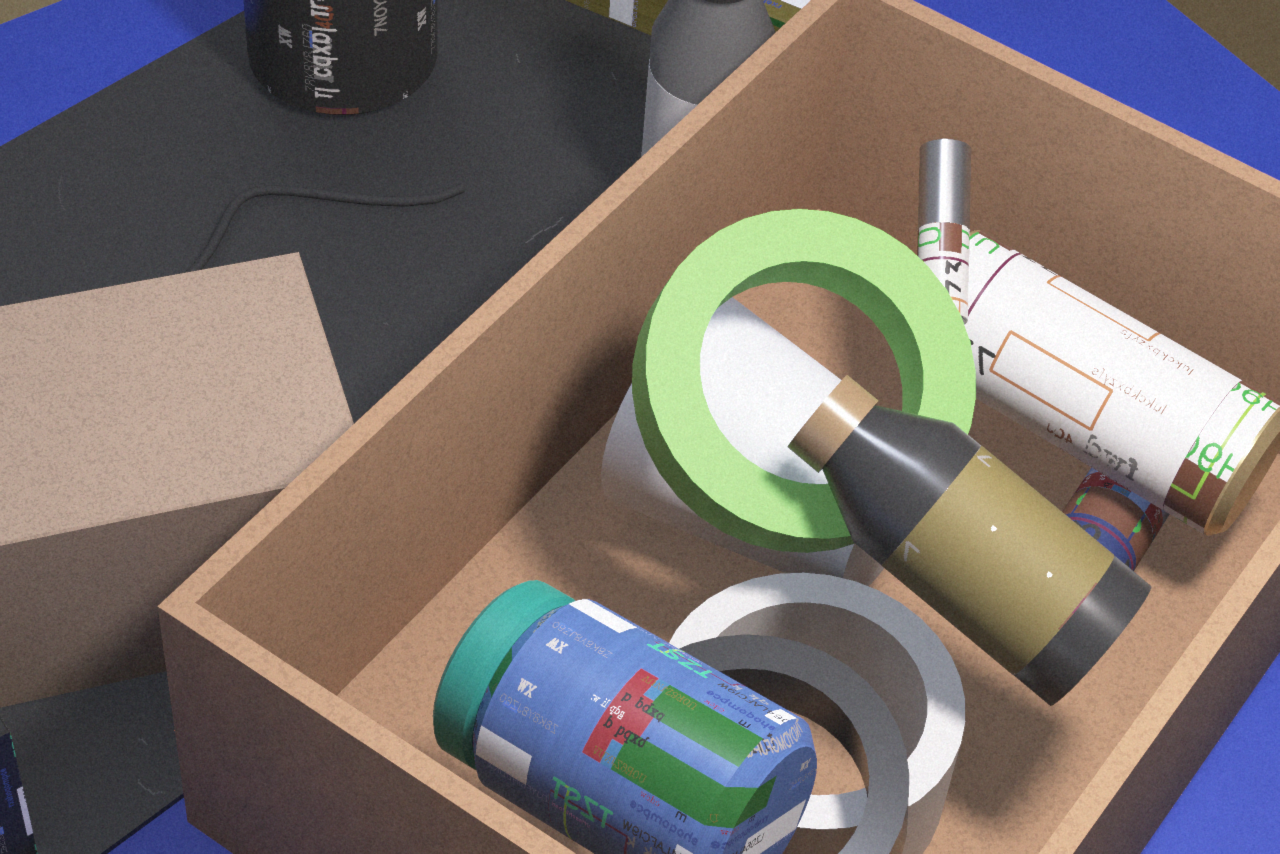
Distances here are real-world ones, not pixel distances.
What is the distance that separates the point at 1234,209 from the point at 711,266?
20.3 cm

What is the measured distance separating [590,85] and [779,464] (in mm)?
284

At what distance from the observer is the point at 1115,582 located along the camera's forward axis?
80.6cm

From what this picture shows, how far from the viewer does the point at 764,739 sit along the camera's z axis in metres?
0.735

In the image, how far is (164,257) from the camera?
3.383ft

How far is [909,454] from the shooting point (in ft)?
2.651

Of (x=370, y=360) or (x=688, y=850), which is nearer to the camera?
(x=688, y=850)

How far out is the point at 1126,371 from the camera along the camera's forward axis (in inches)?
35.53

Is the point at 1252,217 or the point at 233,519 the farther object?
the point at 1252,217

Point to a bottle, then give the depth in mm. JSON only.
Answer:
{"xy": [971, 539], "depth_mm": 802}

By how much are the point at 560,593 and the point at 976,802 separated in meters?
0.186

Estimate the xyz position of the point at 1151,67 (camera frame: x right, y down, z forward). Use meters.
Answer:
(0.224, -0.158, 1.144)

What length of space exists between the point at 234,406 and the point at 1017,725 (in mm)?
291

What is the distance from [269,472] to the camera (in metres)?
0.851

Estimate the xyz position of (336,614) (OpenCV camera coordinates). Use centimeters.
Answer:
(-10.1, 6.2, 86.4)

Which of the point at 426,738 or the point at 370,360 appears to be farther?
the point at 370,360

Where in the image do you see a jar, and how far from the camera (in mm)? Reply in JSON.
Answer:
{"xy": [619, 732], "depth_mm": 740}

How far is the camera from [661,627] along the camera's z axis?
36.39 inches

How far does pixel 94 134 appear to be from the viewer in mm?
1074
